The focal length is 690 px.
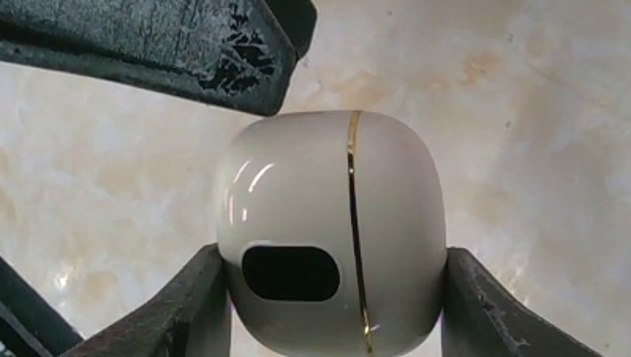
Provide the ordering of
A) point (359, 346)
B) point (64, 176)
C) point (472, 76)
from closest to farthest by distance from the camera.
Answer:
point (359, 346), point (472, 76), point (64, 176)

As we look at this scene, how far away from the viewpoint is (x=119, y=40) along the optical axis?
110 millimetres

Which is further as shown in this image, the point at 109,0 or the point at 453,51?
the point at 453,51

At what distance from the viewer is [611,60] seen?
22.0 cm

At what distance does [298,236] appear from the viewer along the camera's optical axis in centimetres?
12.5

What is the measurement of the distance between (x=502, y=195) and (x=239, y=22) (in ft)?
0.509

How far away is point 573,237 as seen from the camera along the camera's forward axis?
228mm

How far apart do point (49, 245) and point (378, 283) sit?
0.276 m

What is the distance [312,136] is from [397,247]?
0.083 ft

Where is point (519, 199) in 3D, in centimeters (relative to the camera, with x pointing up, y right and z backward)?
(-0.7, 7.2, -23.7)

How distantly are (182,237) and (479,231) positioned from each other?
13.8 centimetres

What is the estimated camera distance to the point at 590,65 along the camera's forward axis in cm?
22.4

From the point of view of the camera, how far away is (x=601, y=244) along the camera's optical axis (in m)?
0.223

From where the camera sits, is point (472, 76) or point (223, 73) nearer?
point (223, 73)

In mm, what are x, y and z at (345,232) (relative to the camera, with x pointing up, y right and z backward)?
(-10, 6, -123)

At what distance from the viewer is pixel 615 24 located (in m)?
0.219

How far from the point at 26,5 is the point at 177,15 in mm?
23

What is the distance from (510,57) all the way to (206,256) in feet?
0.484

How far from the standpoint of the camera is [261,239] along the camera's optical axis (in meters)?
0.127

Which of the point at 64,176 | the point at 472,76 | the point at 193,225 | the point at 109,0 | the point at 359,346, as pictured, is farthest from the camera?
the point at 64,176

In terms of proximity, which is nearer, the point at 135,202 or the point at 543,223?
the point at 543,223

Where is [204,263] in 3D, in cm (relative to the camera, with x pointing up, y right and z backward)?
(-1.6, -2.1, -13.3)

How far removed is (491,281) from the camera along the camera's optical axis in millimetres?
121
